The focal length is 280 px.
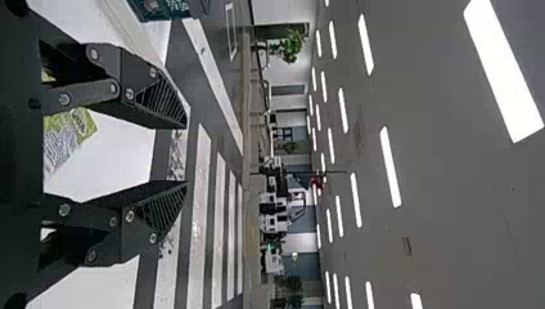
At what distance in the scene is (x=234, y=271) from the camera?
205.41 inches

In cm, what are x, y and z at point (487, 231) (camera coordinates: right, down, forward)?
(174.7, 64.4, 229.2)

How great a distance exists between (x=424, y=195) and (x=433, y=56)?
5.240 ft

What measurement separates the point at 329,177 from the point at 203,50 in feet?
23.754

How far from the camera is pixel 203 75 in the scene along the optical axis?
3.872 meters

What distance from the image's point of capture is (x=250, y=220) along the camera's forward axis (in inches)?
280.54

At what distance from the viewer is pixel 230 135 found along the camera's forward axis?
218.41 inches

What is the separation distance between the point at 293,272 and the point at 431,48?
1271.3 centimetres

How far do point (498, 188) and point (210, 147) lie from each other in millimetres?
3257

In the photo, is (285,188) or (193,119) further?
(285,188)

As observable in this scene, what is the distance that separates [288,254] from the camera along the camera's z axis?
45.625ft

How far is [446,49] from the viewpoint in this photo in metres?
2.798

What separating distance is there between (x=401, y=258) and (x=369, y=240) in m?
1.633

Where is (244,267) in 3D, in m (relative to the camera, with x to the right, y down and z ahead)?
(-0.729, 2.588, 6.335)

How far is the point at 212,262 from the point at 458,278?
288.9 cm

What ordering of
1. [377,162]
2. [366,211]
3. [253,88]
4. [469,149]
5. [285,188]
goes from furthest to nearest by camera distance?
[285,188] > [253,88] > [366,211] > [377,162] > [469,149]

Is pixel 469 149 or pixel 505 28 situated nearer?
pixel 505 28

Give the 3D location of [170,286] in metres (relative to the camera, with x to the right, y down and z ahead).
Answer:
(-0.934, 1.166, 2.431)

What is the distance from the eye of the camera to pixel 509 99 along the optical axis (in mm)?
1975

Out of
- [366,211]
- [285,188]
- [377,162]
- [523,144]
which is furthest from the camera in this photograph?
[285,188]

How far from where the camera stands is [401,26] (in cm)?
384.1

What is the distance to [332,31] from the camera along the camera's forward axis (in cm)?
848.0

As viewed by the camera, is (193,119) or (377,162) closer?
(193,119)
